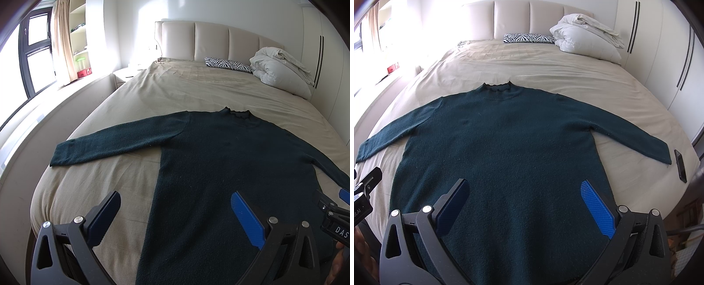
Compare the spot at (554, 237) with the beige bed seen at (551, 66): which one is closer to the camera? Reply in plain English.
In this photo, of the spot at (554, 237) and the beige bed seen at (551, 66), the one closer to the camera is the spot at (554, 237).
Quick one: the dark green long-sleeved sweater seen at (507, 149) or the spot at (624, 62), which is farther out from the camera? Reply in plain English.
Depth comparison of the spot at (624, 62) and the dark green long-sleeved sweater seen at (507, 149): the farther is the spot at (624, 62).
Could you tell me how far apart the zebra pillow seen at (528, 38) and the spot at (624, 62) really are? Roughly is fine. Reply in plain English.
The spot at (624, 62) lies at a distance from the zebra pillow seen at (528, 38) of about 1298 mm.
